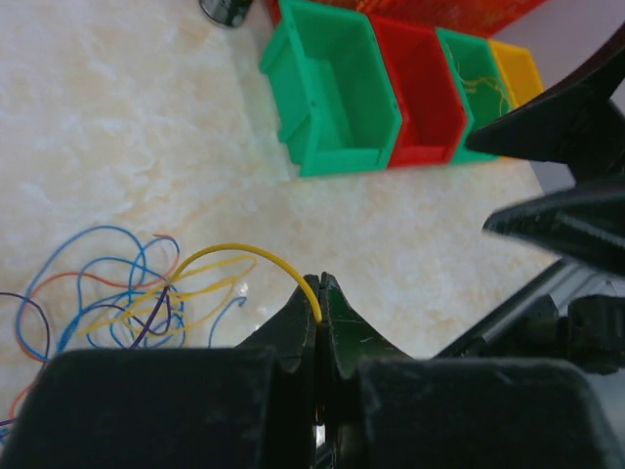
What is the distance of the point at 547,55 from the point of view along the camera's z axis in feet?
2.290

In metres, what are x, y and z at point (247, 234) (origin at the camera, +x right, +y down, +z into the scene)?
(-0.071, -0.001, 0.389)

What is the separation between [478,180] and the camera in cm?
60.8

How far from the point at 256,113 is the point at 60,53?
0.190 metres

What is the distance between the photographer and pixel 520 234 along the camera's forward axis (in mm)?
214

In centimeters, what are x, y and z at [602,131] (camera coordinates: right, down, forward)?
(18.7, -6.8, 24.8)

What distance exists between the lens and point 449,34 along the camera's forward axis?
0.534 m

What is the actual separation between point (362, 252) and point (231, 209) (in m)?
0.163

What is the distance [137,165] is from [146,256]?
87mm

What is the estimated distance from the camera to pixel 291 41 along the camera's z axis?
15.11 inches

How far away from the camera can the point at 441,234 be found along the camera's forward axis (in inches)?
20.95

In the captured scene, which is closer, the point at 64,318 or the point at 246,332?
the point at 64,318

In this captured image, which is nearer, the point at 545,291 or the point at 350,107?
the point at 350,107

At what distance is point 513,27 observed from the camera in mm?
727

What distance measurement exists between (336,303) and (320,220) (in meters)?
0.329

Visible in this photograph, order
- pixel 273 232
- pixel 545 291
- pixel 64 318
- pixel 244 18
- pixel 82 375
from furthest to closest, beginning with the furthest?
pixel 545 291, pixel 244 18, pixel 273 232, pixel 64 318, pixel 82 375

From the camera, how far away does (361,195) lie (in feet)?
1.569
